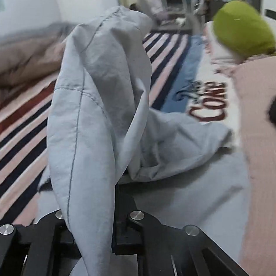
<question>Which of pixel (x=72, y=206) and pixel (x=38, y=163) is the camera farther from?</question>
<answer>pixel (x=38, y=163)</answer>
<question>Give me the range from the camera to pixel (x=11, y=76). Measure in centimeters. Leave out the unit.</question>
<answer>61.5</answer>
<question>Checking: how far is pixel (x=11, y=76) from pixel (x=72, y=206) in centimeters? Leave out the unit.</question>
<answer>80.9</answer>
<question>distance pixel (x=37, y=14) and pixel (x=97, y=228)
Measure in centimeters. Leave out the unit.</question>
<answer>346.5</answer>
<question>How far into the scene is pixel (x=97, y=228), counting from the camera in centimeters? Leave out the unit.</question>
<answer>7.2</answer>
<question>Which lies at a shorter distance from the camera: pixel (x=203, y=18) or pixel (x=27, y=231)?</question>
<answer>pixel (x=27, y=231)</answer>
<question>Depth of pixel (x=37, y=14) from the viewer in centimeters? Leave out the unit.</question>
<answer>221.5</answer>
<question>how far pixel (x=38, y=163) from pixel (x=203, y=18)
Measure in centimeters. Leave out the unit.</question>
<answer>277.6</answer>
